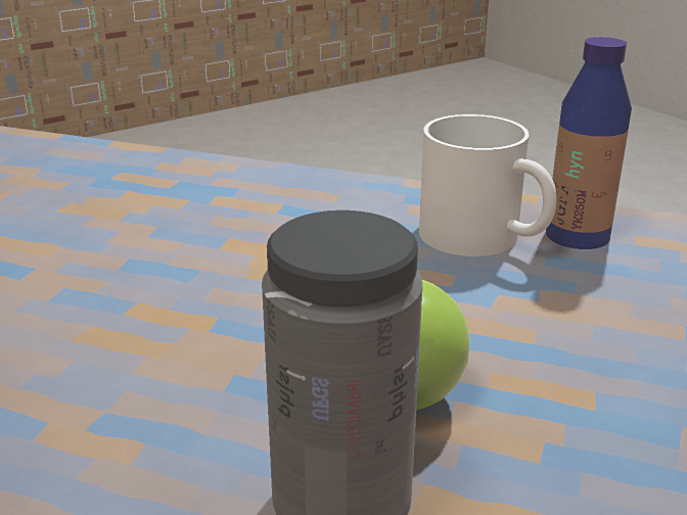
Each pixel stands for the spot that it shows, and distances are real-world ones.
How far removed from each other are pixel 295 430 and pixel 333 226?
0.302 feet

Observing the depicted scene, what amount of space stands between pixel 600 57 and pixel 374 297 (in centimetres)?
37.0

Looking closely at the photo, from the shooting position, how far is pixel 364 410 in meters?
0.368

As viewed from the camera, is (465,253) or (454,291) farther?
(465,253)

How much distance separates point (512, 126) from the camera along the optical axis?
2.268 ft

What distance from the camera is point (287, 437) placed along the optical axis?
0.386 m

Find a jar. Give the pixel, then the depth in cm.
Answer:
[341, 363], 35.5 cm

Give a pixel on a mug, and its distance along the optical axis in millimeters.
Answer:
(477, 185), 651 millimeters

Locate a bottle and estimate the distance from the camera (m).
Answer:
(591, 148), 0.651 m

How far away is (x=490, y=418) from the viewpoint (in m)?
0.501

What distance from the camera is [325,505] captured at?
39.3 centimetres

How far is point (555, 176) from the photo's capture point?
684 mm

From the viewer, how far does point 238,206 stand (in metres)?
0.761

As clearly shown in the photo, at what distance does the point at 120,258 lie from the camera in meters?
0.676

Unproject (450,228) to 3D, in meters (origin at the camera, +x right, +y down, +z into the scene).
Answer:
(0.084, -0.023, 0.674)

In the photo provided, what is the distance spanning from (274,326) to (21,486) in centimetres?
18.7

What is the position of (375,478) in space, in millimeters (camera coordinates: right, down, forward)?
(15, 100, 389)

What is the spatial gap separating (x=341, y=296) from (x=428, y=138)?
34.2 cm

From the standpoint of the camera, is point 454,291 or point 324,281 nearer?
point 324,281

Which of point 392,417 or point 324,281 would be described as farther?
point 392,417
